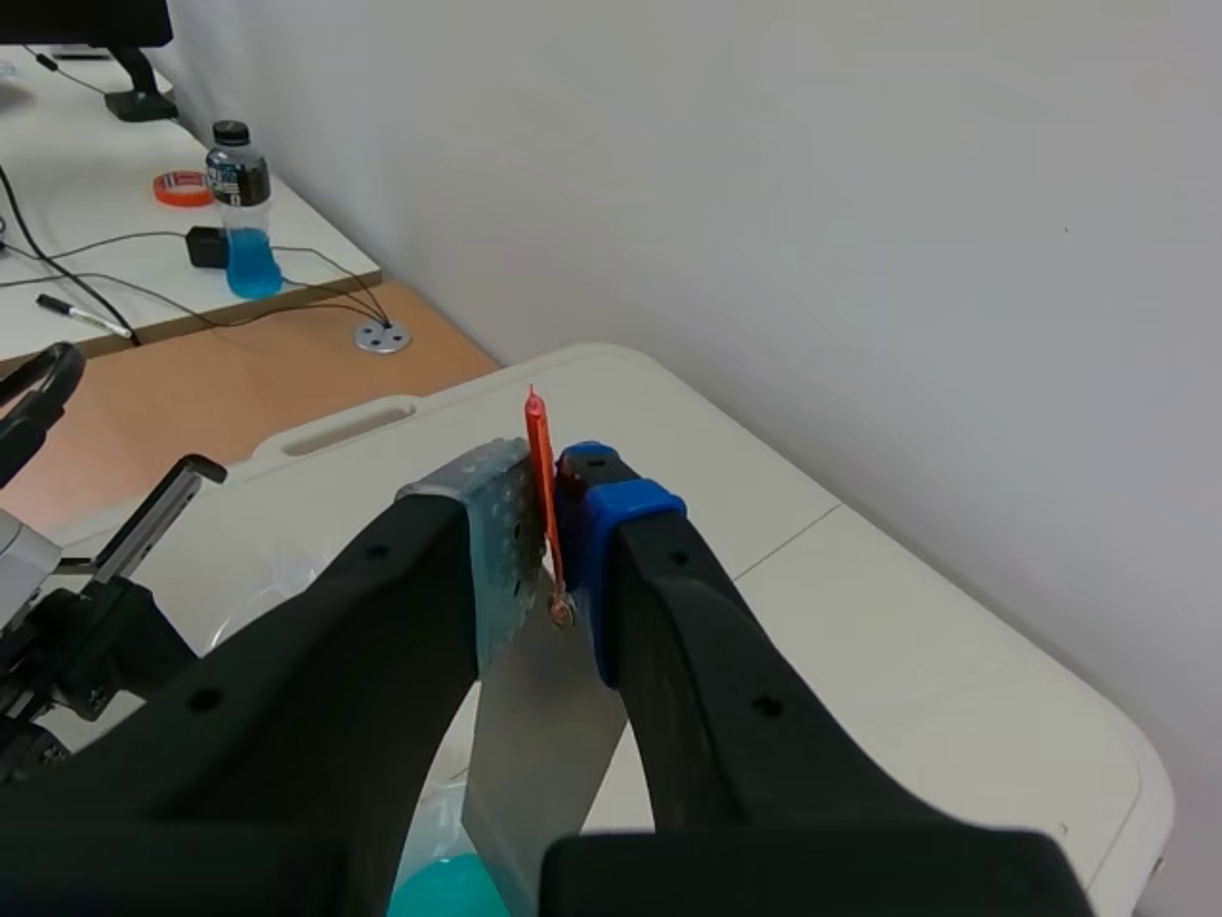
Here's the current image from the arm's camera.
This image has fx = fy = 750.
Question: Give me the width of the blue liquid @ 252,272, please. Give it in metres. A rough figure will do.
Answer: 0.06 metres.

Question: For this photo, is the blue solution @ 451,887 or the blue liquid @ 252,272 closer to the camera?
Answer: The blue solution.

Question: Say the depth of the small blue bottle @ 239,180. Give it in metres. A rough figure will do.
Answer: 0.91 metres.

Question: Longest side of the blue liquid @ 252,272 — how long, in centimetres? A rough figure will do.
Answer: 9 centimetres.

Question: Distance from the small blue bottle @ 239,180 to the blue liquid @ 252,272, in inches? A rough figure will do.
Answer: 5 inches.

